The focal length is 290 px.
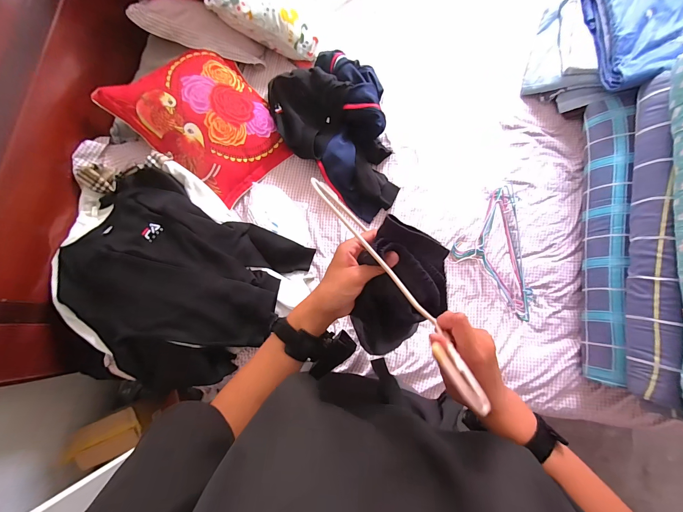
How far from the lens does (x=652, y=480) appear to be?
1.212 metres

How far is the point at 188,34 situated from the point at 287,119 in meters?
0.413

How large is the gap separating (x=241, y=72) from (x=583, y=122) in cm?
119.0

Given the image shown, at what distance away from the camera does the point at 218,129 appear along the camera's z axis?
0.886 m

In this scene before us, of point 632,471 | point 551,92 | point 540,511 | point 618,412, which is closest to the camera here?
point 540,511

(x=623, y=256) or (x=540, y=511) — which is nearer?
(x=540, y=511)

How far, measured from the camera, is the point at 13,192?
72.0 centimetres

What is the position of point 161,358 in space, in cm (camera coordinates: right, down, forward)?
(-49.1, 28.0, 79.8)

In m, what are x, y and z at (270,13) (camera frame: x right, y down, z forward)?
(-0.228, -0.776, 0.936)

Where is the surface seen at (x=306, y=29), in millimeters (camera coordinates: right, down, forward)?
(-122, -789, 1021)

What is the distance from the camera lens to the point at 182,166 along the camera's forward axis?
85.5 cm

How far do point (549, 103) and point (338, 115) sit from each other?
744mm

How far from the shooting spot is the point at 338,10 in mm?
1101

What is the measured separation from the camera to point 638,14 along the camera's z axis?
879 millimetres

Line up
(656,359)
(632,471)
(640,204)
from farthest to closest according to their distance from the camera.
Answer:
(632,471)
(640,204)
(656,359)

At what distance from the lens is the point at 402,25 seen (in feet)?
3.901

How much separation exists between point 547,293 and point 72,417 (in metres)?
1.672

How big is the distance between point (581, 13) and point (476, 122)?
1.515 feet

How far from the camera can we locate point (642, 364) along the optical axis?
0.705 meters

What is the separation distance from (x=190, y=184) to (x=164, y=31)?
1.660 feet

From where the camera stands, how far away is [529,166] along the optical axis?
1.015 metres

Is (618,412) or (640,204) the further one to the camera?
(618,412)

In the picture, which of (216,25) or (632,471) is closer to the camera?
(216,25)
